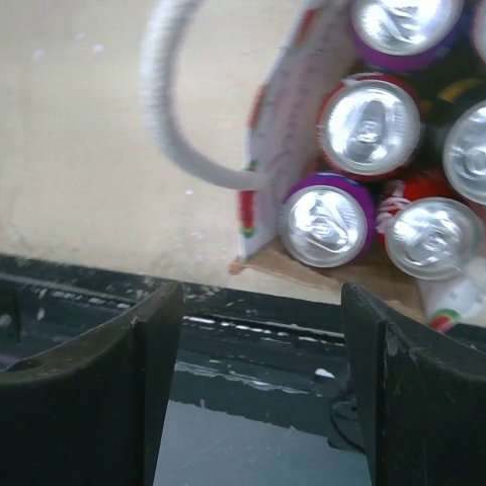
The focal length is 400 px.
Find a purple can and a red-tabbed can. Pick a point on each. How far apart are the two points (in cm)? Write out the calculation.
Purple can: at (326, 222), depth ≈ 25.3 cm
Red-tabbed can: at (370, 127), depth ≈ 23.2 cm
Offset across the image ≈ 5.9 cm
Depth offset = 25.3 − 23.2 = 2.1 cm
Distance = √(offset across the image² + depth offset²) = √(5.9² + 2.1²) = 6.3 cm
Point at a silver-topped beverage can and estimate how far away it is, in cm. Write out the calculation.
Location: (436, 233)
Opposite edges: (401, 269), (467, 206)
Span in pixels = √((467 − 401)² + (269 − 206)²) = 91 px
Real span ≈ 5.3 cm
Distance from the camera = focal length × real span ÷ span in pixels = 400 × 5.3 ÷ 91 = 23.3 cm
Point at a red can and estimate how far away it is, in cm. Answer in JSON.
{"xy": [427, 182], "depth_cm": 24.0}
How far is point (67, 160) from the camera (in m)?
0.428
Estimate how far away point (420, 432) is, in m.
0.075
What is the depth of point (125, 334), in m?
0.094
